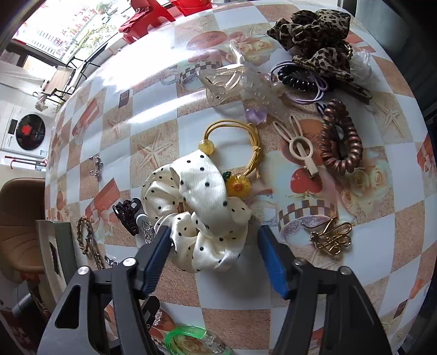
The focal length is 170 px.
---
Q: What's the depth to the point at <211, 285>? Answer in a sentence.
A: The camera is 132 mm from the point at <211, 285>.
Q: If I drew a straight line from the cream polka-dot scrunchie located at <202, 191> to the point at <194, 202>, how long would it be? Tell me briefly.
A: Around 7 mm.
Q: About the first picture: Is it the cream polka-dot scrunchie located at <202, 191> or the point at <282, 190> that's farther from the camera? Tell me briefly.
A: Probably the point at <282, 190>.
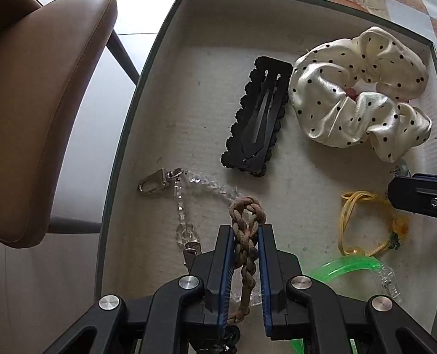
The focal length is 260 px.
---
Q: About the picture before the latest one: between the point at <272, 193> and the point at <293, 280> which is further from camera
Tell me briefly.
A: The point at <272, 193>.
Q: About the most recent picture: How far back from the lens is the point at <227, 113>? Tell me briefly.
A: Estimated at 166 mm.
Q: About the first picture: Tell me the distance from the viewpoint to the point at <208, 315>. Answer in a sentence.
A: I'd estimate 130 mm.
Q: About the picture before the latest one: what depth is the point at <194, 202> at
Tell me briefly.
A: Close to 88 mm.
